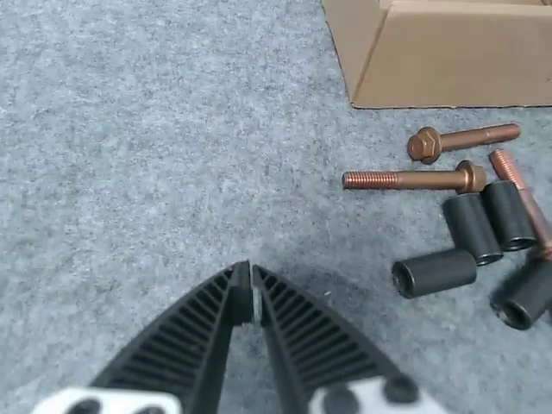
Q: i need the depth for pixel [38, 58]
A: approximately 23.8 centimetres
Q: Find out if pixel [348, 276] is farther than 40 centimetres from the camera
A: no
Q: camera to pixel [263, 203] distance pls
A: approximately 20.5 centimetres
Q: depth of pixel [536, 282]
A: approximately 18.2 centimetres
